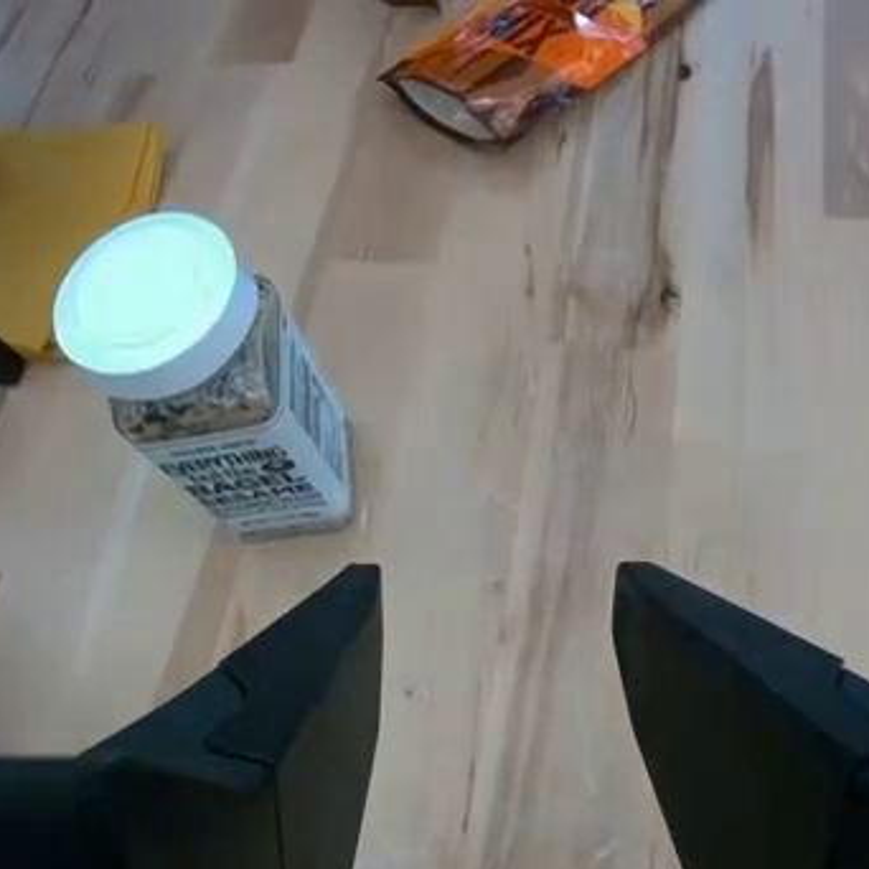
- If you swept your gaze across the photo from one side edge to the other, which edge, right or left, should you start from to reach the yellow cloth located at 67,181 as early as possible?
- left
- If the arm jogs its gripper a bit to the right in the camera image, does that move it toward or away from the white-lidded jar?
- away from
- Where should a robot be, left or right of the yellow cloth located at 67,181, to push it away from the side edge of the picture it's nearest?
- left
- If the robot turns its camera a little to the left, does the white-lidded jar move toward the middle of the view?
- yes
